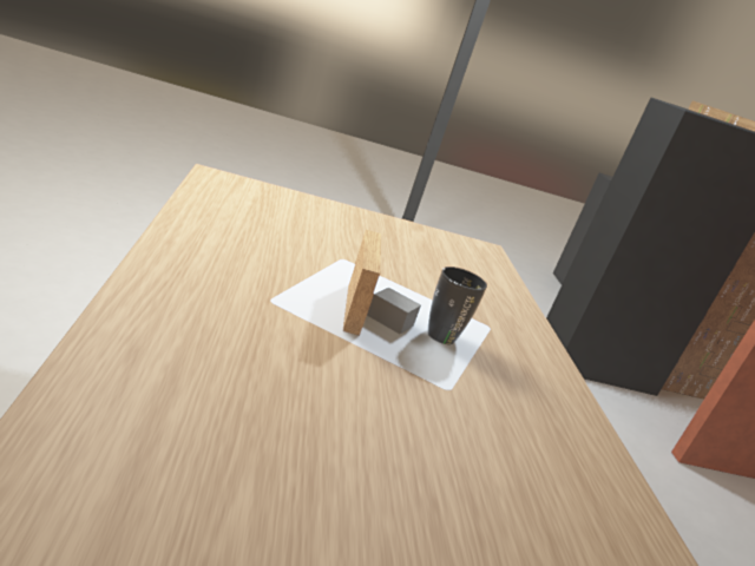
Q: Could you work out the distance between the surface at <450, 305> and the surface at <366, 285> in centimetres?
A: ~16.7 centimetres.
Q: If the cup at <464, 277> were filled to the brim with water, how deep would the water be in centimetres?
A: ~12.3 centimetres.
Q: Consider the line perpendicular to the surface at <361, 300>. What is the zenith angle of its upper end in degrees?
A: ~90°.
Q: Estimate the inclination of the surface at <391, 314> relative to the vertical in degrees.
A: ~0°.
